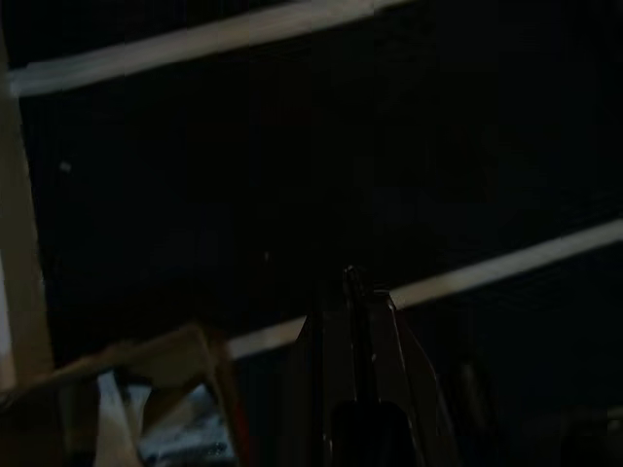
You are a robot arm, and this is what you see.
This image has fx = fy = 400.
Would you say pixel (20,103) is behind pixel (26,301), depth-wise, from the camera's view? Write 1 for yes and 0 for no.
1

What's the spatial distance between pixel (26,301) and pixel (379,340) in cm? Tell me briefly.
Close to 65.5 centimetres.

From where this photo was taken, how far away is pixel (26,266) in cm? Tell me briefly.
Depth: 58.8 centimetres.

Distance from pixel (20,103) to pixel (251,256) in cm? Tell me briefly.
Best guess: 52.6 centimetres.

How far does pixel (379,340) lie from the point of view of this shot in cm? Tell me briefly.
7.9 centimetres, roughly.

